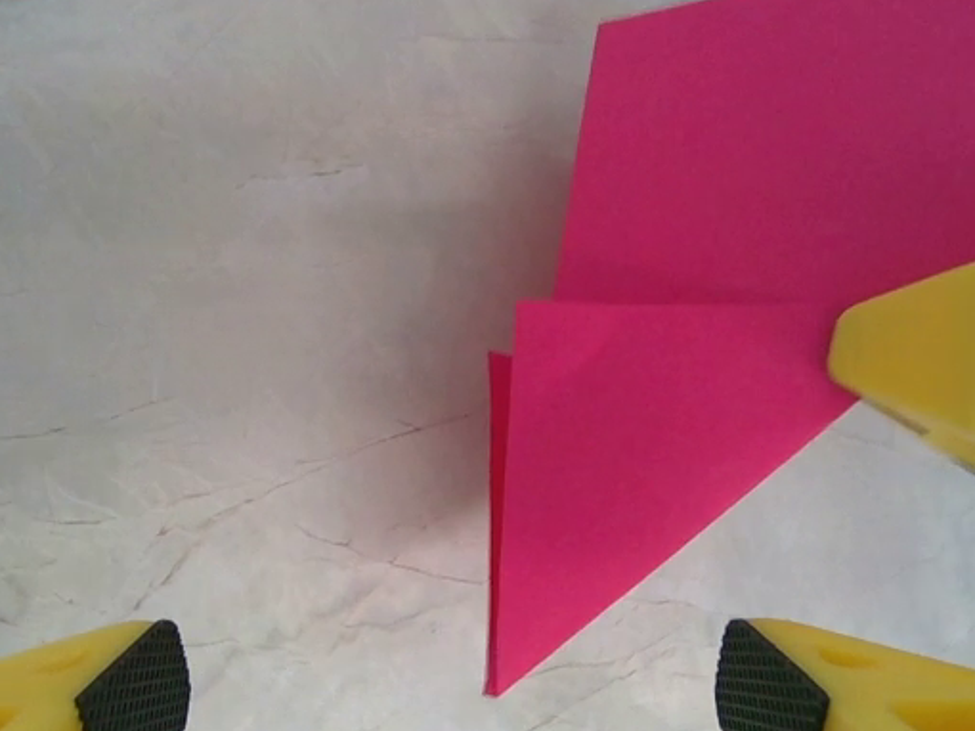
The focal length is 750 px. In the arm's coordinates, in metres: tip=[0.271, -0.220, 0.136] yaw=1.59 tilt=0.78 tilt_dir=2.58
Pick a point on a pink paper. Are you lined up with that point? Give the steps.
Pink paper: at (780, 167)
Going straight down, the gripper lands at: (228, 581)
Gap right in the image ≈ 0.116 m
Gap up in the image ≈ 0.105 m
Image right, in the arm's axes = (cos(yaw), sin(yaw)) = (cos(1.59), sin(1.59)) = (-0.019, 1.000)
Image up, in the arm's axes = (-sin(yaw), cos(yaw)) = (-1.000, -0.019)
Move = gap right · image right + gap up · image up = 0.116 · (-0.019, 1.000) + 0.105 · (-1.000, -0.019) = (-0.107, 0.114) m
Target = tip + move = (0.271, -0.220) + (-0.107, 0.114) = (0.164, -0.106) m
Length of the move = √((-0.107)² + 0.114²) = 0.156 m
Lined up (within 0.02 m)? 0.156 ≥ 0.02, so no
